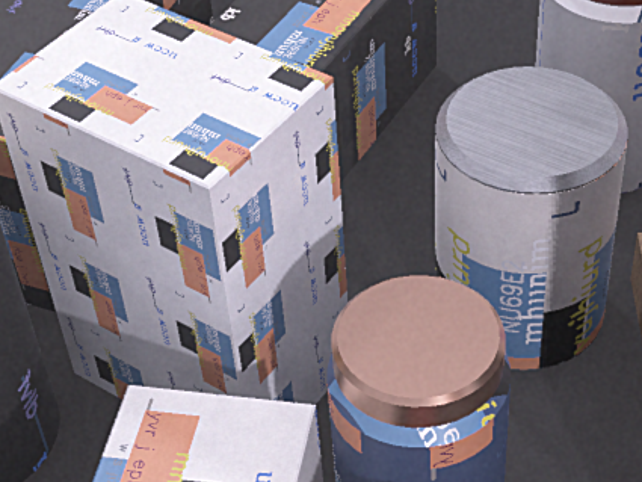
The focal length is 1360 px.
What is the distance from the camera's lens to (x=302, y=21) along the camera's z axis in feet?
2.074

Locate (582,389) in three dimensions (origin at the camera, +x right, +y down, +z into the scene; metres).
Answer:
(0.109, 0.062, 0.565)

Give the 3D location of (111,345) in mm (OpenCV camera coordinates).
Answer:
(-83, 42, 550)

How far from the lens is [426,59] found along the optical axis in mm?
710

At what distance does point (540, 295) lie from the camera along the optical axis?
536 millimetres

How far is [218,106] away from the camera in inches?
18.30

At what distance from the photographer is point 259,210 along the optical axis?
46.8 cm

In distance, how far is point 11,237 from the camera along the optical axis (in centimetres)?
58.8

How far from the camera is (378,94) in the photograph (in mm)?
669

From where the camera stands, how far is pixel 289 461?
17.83 inches

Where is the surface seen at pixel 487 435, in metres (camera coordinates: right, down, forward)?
(0.056, 0.065, 0.453)

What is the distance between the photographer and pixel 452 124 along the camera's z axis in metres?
0.521
